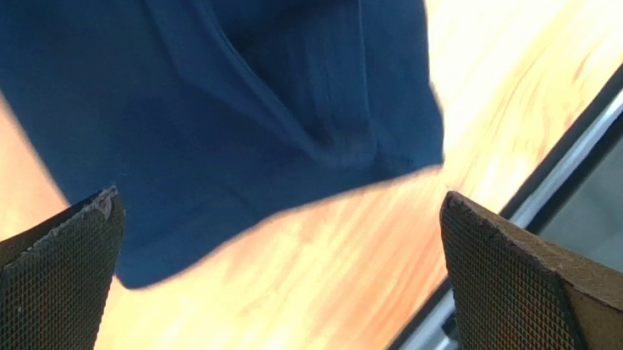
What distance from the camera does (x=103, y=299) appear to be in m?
0.136

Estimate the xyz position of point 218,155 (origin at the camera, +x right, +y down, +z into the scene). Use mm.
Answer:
(-39, -8, 229)

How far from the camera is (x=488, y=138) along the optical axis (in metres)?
0.258

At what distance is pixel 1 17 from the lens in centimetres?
18.2

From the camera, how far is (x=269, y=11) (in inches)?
7.99

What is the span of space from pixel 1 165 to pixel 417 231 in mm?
190

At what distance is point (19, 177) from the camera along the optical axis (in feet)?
0.701

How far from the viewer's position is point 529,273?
9.9 cm

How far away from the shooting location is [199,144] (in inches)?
8.86

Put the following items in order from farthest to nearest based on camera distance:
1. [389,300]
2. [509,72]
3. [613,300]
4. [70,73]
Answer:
[389,300] > [509,72] > [70,73] > [613,300]

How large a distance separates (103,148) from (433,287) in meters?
0.184

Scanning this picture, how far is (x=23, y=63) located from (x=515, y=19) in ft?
0.641

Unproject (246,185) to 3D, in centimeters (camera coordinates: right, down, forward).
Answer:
(-2.9, 0.4, 24.0)

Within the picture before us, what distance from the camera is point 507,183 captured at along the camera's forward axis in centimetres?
27.5

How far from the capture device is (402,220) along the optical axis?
27.1 cm

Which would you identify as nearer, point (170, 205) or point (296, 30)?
point (296, 30)

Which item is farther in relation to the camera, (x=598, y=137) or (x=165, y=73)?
(x=598, y=137)

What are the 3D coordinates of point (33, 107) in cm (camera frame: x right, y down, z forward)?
(-10.5, -2.5, 20.1)

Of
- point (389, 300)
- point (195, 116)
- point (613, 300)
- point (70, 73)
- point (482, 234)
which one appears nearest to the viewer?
point (613, 300)

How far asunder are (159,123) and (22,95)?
51mm

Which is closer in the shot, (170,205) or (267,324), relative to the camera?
(170,205)

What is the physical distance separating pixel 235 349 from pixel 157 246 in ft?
0.259

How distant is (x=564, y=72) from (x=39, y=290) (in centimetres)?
23.2
